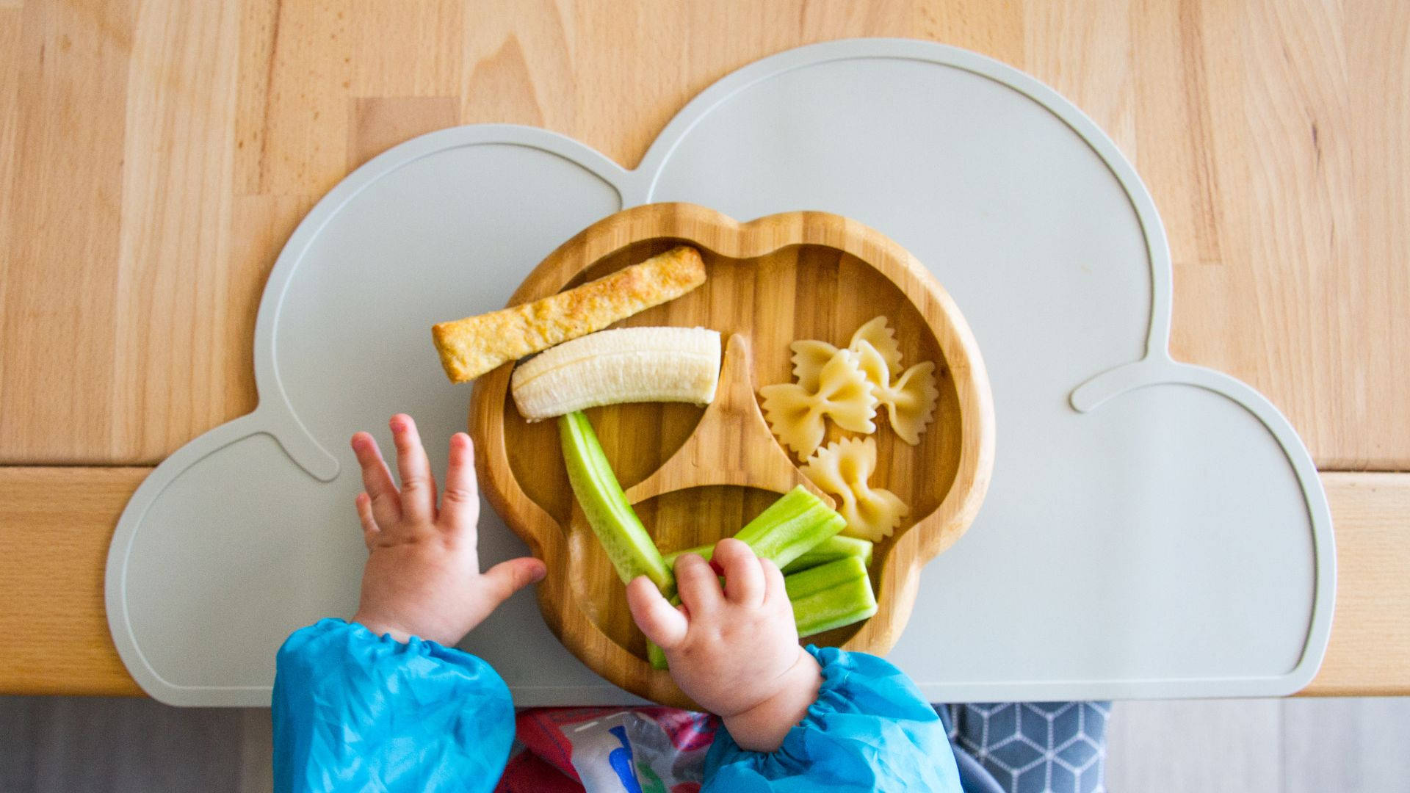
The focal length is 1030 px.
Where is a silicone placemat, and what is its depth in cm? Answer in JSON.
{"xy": [876, 142], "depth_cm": 42.2}
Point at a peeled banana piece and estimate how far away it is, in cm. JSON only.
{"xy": [619, 370], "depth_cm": 36.7}
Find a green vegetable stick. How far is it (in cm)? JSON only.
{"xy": [609, 505], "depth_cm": 36.3}
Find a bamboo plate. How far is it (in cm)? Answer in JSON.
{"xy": [732, 432], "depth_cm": 37.7}
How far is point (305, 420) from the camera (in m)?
0.410
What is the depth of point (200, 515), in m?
0.406
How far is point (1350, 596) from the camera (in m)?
0.413
